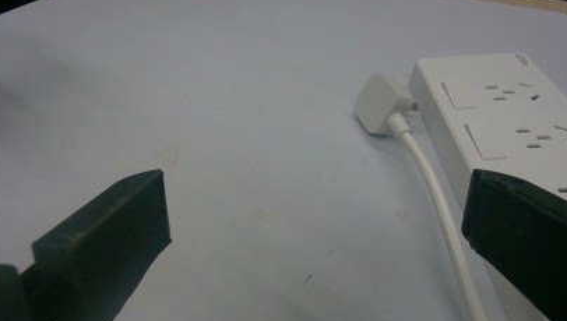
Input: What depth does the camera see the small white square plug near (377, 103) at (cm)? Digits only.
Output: 21.4
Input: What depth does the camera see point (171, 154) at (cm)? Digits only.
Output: 22.8
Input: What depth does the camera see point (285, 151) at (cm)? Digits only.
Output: 22.2
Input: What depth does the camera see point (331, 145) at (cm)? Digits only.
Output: 22.3
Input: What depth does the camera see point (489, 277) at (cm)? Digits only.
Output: 15.6
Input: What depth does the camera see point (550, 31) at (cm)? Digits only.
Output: 30.2
